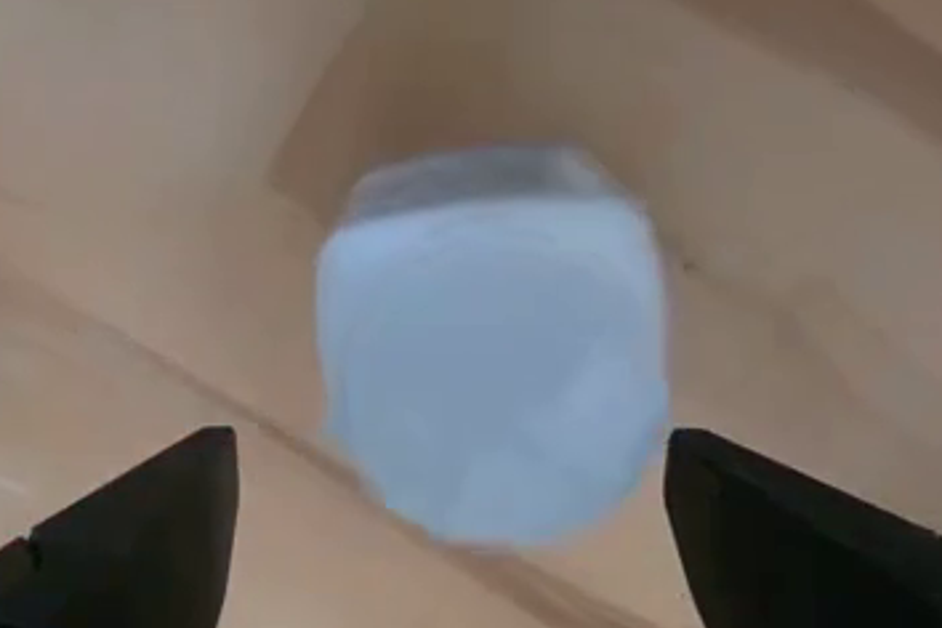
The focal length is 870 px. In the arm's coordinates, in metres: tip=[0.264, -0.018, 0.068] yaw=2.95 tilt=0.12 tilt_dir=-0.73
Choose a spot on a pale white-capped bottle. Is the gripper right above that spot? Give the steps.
Pale white-capped bottle: at (493, 347)
Going straight down, the gripper lands at: (462, 461)
Gap right in the picture ~ 0.003 m
Gap up in the picture ~ 0.017 m
Picture right, in the arm's axes = (cos(yaw), sin(yaw)) = (cos(2.95), sin(2.95)) = (-0.982, 0.190)
Picture up, in the arm's axes = (-sin(yaw), cos(yaw)) = (-0.190, -0.982)
Move = gap right * picture right + gap up * picture up = 0.003 * (-0.982, 0.190) + 0.017 * (-0.190, -0.982) = (-0.006, -0.016) m
Target = tip + move = (0.264, -0.018) + (-0.006, -0.016) = (0.258, -0.034) m
Distance to move = sqrt((-0.006)**2 + (-0.016)**2) = 0.017 m
Lined up (within 0.02 m)? 0.017 < 0.02, so yes
